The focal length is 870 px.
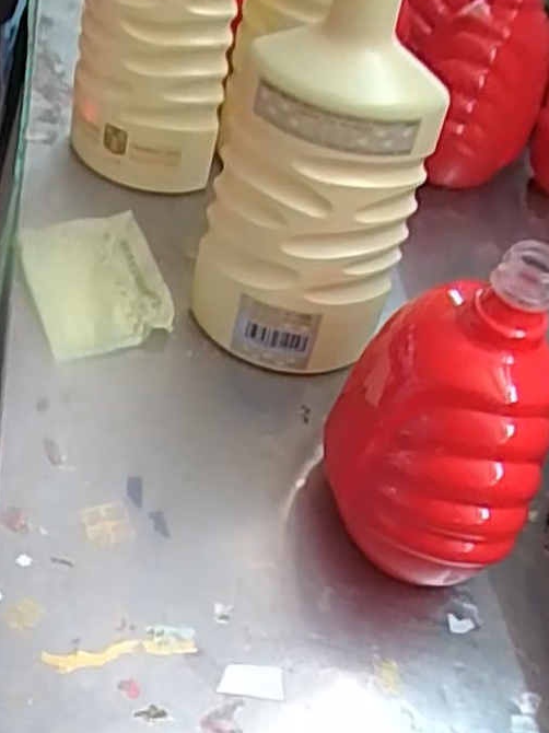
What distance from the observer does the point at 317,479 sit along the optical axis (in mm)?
473

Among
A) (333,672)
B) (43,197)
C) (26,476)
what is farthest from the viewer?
(43,197)

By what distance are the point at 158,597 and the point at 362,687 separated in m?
0.10

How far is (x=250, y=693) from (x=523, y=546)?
175 mm

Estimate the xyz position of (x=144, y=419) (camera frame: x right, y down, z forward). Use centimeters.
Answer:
(-7.2, 2.9, 48.0)

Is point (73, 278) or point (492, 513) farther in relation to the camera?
point (73, 278)

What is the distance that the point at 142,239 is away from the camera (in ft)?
1.91

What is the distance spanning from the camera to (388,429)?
0.40m

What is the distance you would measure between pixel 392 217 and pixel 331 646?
217 millimetres

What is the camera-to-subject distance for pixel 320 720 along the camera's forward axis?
37.8cm

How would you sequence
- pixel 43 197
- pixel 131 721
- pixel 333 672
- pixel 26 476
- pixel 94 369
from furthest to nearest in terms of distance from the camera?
pixel 43 197, pixel 94 369, pixel 26 476, pixel 333 672, pixel 131 721

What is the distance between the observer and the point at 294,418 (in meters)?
0.50

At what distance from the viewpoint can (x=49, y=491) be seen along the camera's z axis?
43.1 centimetres

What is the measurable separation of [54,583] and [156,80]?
336mm

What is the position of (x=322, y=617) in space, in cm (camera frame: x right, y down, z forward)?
(2.2, 12.0, 41.6)

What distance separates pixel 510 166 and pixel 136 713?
0.52 meters

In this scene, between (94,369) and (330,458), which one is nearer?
(330,458)

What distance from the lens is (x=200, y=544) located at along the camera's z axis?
428 millimetres

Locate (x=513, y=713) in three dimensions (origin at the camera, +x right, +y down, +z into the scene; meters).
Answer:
(0.108, 0.158, 0.402)

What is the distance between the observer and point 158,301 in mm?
538

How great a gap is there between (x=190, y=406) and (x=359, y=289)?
115 millimetres

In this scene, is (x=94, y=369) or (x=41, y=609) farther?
(x=94, y=369)

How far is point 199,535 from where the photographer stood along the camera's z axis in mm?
432
